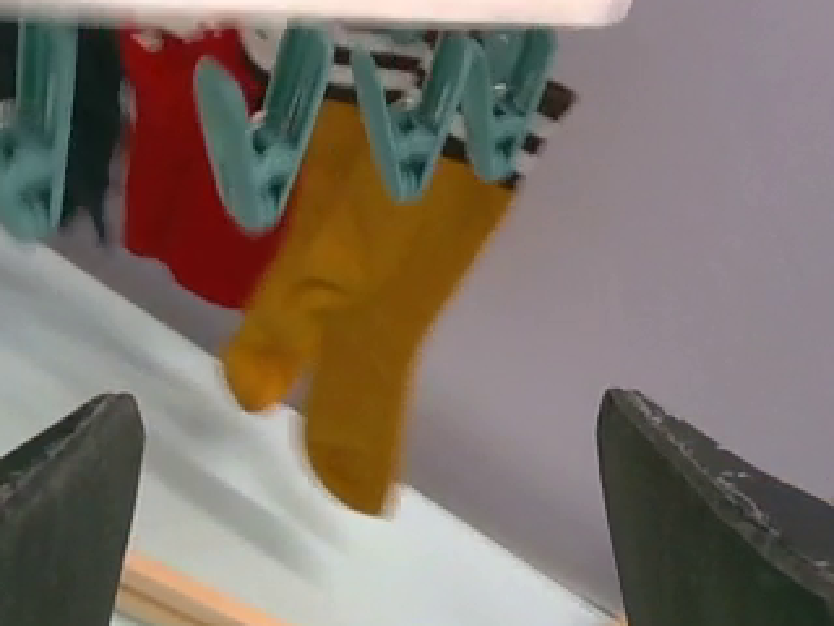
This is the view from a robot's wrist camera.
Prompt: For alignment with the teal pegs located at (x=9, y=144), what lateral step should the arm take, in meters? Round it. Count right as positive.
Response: -0.11

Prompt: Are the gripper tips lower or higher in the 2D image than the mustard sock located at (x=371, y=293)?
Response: lower

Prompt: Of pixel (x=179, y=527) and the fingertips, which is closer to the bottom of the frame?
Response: pixel (x=179, y=527)

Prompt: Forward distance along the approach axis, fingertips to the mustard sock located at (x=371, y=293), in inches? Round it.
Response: 10

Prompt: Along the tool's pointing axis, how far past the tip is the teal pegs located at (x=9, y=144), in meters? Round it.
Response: 0.14

